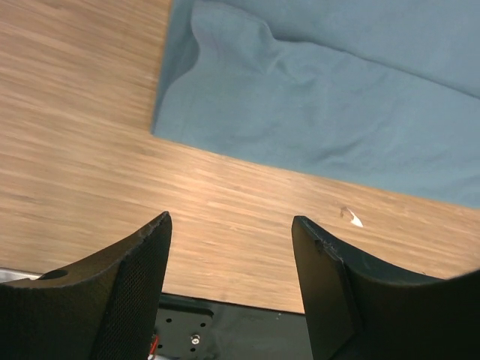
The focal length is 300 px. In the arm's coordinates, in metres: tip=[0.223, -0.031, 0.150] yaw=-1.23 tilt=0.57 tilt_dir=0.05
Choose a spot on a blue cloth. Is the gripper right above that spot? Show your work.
Blue cloth: at (357, 91)
Going straight down, the gripper lands at: (208, 152)
Error right in the image ≈ 0.144 m
Error up in the image ≈ 0.055 m
Image right, in the arm's axes = (cos(yaw), sin(yaw)) = (cos(-1.23), sin(-1.23)) = (0.334, -0.942)
Image up, in the arm's axes = (-sin(yaw), cos(yaw)) = (0.942, 0.334)
Move = error right × image right + error up × image up = 0.144 × (0.334, -0.942) + 0.055 × (0.942, 0.334) = (0.100, -0.117) m
Target = tip + move = (0.223, -0.031) + (0.100, -0.117) = (0.323, -0.148) m
Distance to move = √(0.100² + (-0.117)²) = 0.154 m
Lined up (within 0.02 m)? 0.154 ≥ 0.02, so no
